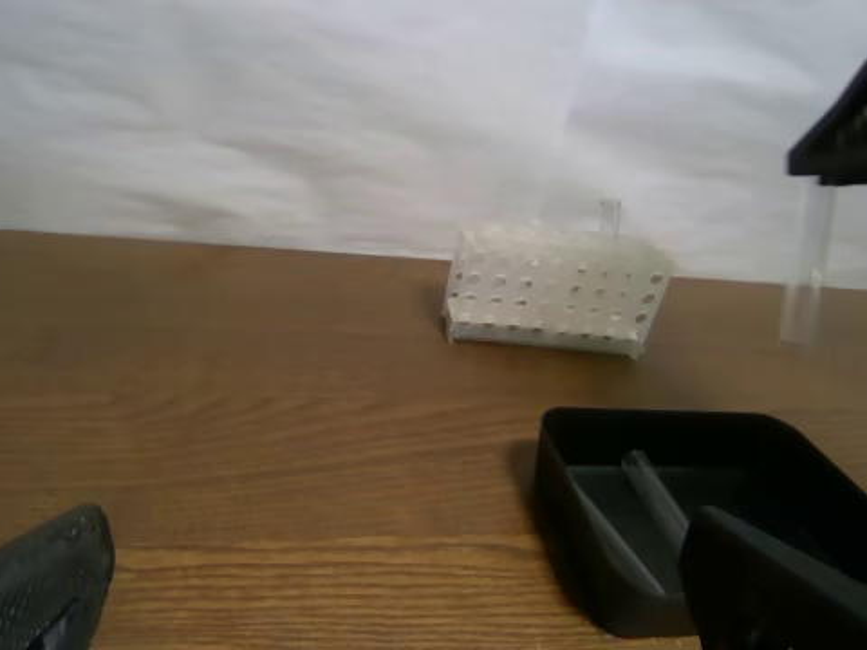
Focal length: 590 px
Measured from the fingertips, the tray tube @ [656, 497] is 31.6 centimetres away.
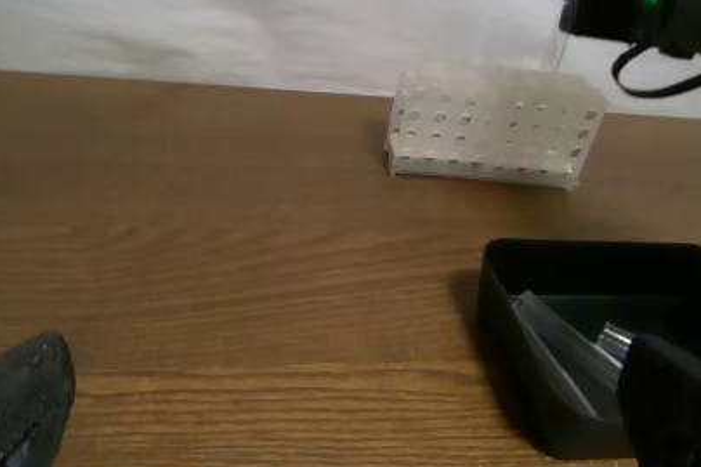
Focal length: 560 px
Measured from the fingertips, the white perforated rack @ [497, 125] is 42.0 centimetres away.
